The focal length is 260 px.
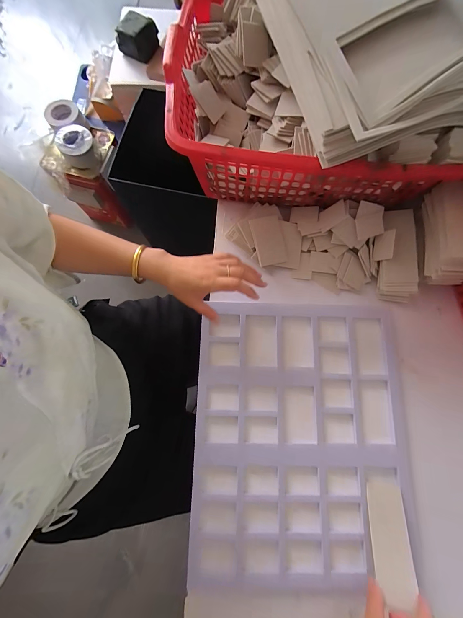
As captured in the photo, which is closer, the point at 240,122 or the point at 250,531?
the point at 250,531

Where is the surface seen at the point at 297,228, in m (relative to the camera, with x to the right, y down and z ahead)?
(0.131, -0.155, 0.491)

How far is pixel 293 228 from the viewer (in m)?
0.49

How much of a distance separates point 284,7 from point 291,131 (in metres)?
0.14

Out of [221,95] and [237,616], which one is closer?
[237,616]

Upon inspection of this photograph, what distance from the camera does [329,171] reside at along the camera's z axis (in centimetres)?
36.9

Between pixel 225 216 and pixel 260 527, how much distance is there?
54.3 cm

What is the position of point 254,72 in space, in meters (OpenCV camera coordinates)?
(0.043, -0.411, 0.445)

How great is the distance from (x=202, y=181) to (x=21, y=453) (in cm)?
44.9

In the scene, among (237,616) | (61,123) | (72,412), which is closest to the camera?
(72,412)

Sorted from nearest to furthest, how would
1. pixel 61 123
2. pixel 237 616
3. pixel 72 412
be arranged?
pixel 72 412
pixel 237 616
pixel 61 123

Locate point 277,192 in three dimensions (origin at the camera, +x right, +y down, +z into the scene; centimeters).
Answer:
(8.6, -21.4, 46.6)

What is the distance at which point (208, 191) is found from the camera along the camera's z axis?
0.51m

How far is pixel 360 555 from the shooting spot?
379mm

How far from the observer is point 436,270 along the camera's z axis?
419mm

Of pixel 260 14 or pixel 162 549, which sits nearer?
pixel 260 14

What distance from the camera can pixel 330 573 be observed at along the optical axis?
37.3 centimetres

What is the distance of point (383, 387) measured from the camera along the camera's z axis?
436 millimetres

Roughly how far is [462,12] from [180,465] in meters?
0.77

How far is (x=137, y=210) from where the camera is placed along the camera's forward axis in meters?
1.13

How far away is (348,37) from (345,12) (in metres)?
0.15

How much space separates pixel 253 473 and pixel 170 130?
0.53 meters

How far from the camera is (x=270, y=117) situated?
44.2cm
